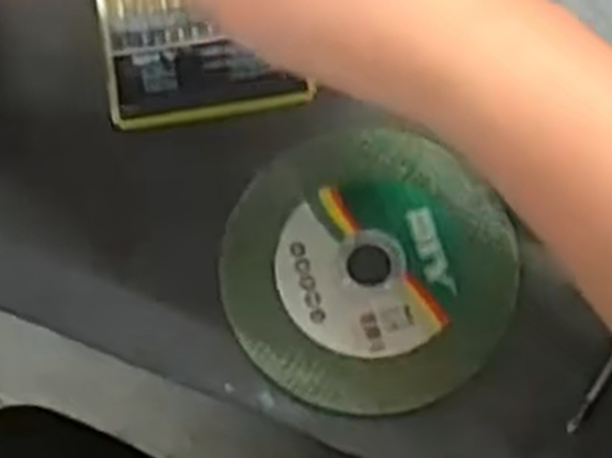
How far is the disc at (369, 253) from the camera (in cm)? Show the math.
Edge pixels: (217, 270), (521, 270)
True span ≈ 10.8 cm
Apparent span = 521 - 217 = 304 px
Focal length ≈ 1150 px
Distance = focal length × true span / apparent span = 1150 × 10.8 / 304 = 40.9 cm
